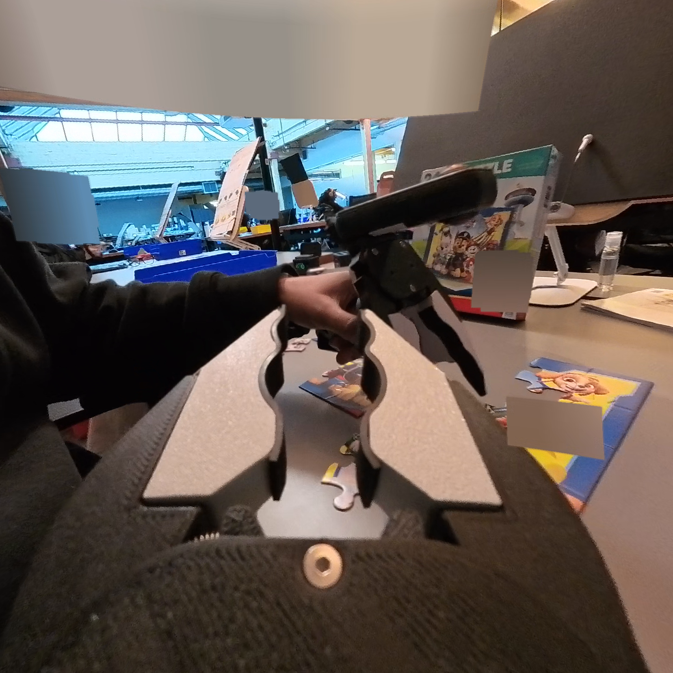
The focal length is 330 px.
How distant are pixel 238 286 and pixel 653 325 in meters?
0.470

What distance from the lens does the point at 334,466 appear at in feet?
0.793

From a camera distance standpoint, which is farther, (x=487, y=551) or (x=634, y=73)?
(x=634, y=73)

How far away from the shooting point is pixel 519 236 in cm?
43.1

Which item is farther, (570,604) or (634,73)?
(634,73)

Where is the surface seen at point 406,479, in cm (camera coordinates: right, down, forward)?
(1.4, 2.9, 6.6)

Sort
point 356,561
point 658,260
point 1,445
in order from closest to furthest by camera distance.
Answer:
1. point 356,561
2. point 1,445
3. point 658,260

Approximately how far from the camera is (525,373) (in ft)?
1.087

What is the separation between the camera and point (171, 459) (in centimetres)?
6.9

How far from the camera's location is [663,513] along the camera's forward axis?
0.602 ft

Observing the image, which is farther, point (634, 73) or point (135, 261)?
point (135, 261)

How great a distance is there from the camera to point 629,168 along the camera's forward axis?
1.299 feet

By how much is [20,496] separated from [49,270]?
24.3 centimetres

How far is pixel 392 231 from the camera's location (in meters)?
0.241

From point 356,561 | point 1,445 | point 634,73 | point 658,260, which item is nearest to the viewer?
point 356,561

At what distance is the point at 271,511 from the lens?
211 mm

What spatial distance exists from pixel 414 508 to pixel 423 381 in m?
0.036

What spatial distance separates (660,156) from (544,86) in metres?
0.191

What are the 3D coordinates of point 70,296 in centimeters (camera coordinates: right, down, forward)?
(-26.2, -3.9, 31.3)

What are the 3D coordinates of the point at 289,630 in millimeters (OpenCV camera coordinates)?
(-6, 39, 43)

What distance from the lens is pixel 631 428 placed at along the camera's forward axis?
9.70 inches

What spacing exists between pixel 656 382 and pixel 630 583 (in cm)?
21.5

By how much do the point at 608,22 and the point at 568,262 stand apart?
6.194 ft
